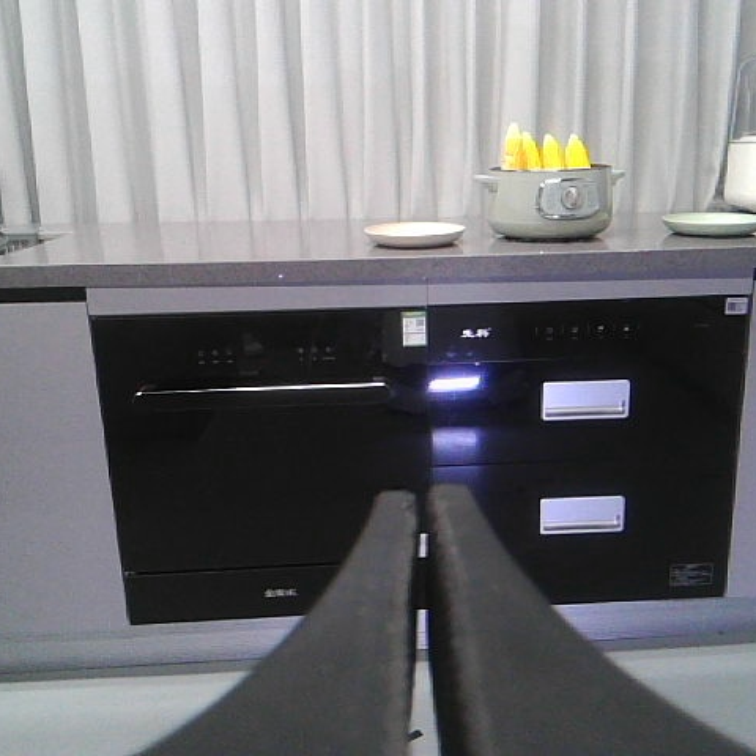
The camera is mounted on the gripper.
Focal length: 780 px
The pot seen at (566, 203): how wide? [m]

It measures about 0.12 m.

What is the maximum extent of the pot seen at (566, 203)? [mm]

Roughly 231 mm.

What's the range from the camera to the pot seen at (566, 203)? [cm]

It's roughly 143 cm from the lens.

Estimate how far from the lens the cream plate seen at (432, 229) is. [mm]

Maybe 1575 mm.

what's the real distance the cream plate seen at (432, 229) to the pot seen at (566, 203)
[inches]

Approximately 11 in.

